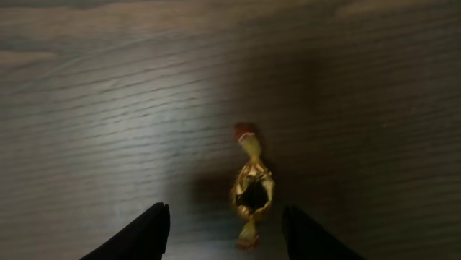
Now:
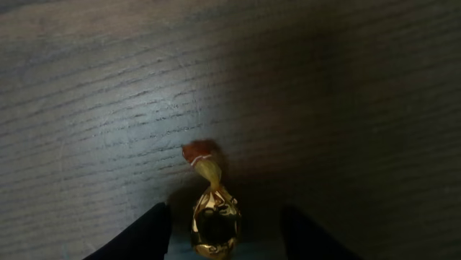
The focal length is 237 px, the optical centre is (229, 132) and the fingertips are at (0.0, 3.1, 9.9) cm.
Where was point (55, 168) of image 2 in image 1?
[118, 138]
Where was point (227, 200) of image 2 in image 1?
[265, 171]
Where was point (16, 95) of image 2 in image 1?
[93, 75]
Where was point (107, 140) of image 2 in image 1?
[164, 117]
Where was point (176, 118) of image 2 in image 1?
[224, 104]
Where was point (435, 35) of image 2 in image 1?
[436, 53]
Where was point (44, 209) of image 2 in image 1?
[103, 172]
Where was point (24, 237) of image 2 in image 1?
[84, 195]
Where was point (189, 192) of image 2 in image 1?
[227, 171]
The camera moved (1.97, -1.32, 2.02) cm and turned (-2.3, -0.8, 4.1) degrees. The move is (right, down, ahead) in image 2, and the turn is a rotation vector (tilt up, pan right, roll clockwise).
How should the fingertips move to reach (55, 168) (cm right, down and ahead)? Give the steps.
Same point in image 1: (118, 138)
Lens distortion: small
Without the rotation = (118, 138) rotated by (2.3, 0.8, -4.1) degrees = (122, 136)
Shift in x = 122 − 55 = 67 px
Pixels from centre = 122 − 229 = -107 px
Depth = (focal length × move right − pixels from centre × move ahead) ÷ shift = (237 × 1.97 − (-107) × 2.02) ÷ 67 = (466.89 − (-216.14)) ÷ 67 = 683.03 ÷ 67 = 10.2 cm
Right of the camera = (x − centre x) × depth ÷ focal length = (55 − 229) × 10.2 ÷ 237 = -7.5 cm
Down from the camera = (y − centre y) × depth ÷ focal length = (168 − 132) × 10.2 ÷ 237 = 1.5 cm
From the fingertips = (right, down, depth) − fingertips = (-7.5, 1.5, 10.2) − (0.0, 3.1, 9.9) = (-7.5, -1.6, 0.3) cm
Is that point where the fingertips would close? no
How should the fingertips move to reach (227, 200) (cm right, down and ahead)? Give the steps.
Same point in image 1: (265, 171)
Lens distortion: small
Without the rotation = (265, 171) rotated by (2.3, 0.8, -4.1) degrees = (271, 159)
Shift in x = 271 − 227 = 44 px
Pixels from centre = 271 − 229 = 42 px
Depth = (focal length × move right − pixels from centre × move ahead) ÷ shift = (237 × 1.97 − 42 × 2.02) ÷ 44 = (466.89 − 84.84) ÷ 44 = 382.05 ÷ 44 = 8.7 cm
Right of the camera = (x − centre x) × depth ÷ focal length = (227 − 229) × 8.7 ÷ 237 = -0.1 cm
Down from the camera = (y − centre y) × depth ÷ focal length = (200 − 132) × 8.7 ÷ 237 = 2.5 cm
From the fingertips = (right, down, depth) − fingertips = (-0.1, 2.5, 8.7) − (0.0, 3.1, 9.9) = (-0.1, -0.6, -1.2) cm
Is that point where the fingertips would close? maybe
